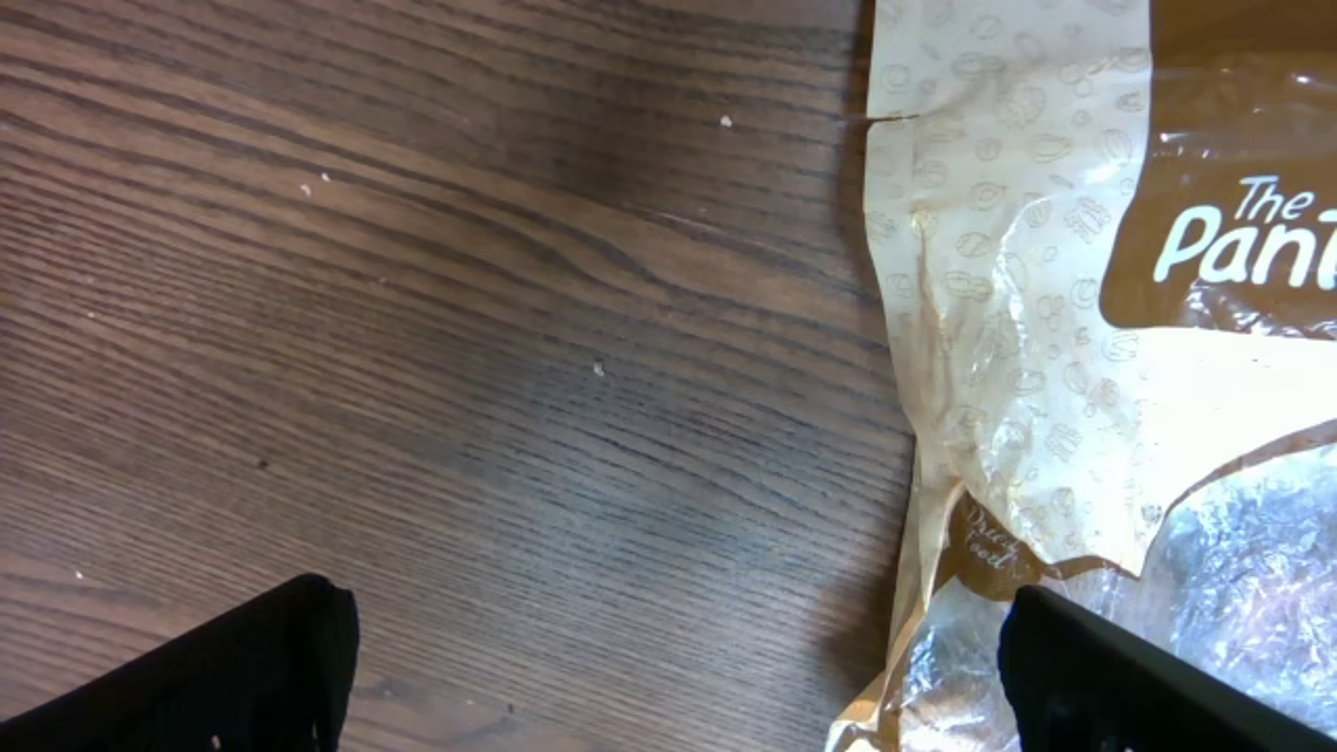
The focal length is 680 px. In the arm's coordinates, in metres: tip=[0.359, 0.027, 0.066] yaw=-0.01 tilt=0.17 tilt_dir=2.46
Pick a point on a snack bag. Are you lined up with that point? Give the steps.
Snack bag: at (1101, 184)
Spot straight below the gripper: (708, 415)
Error right in the picture ≈ 0.066 m
Error up in the picture ≈ 0.058 m
Picture right, in the arm's axes = (cos(yaw), sin(yaw)) = (cos(-0.01), sin(-0.01)) = (1.000, -0.010)
Picture up, in the arm's axes = (-sin(yaw), cos(yaw)) = (0.010, 1.000)
Move = error right × picture right + error up × picture up = 0.066 × (1.000, -0.010) + 0.058 × (0.010, 1.000) = (0.067, 0.057) m
New position = tip + move = (0.359, 0.027) + (0.067, 0.057) = (0.426, 0.084) m
Length of the move = √(0.067² + 0.057²) = 0.088 m
Lined up (within 0.02 m)? 0.088 ≥ 0.02, so no
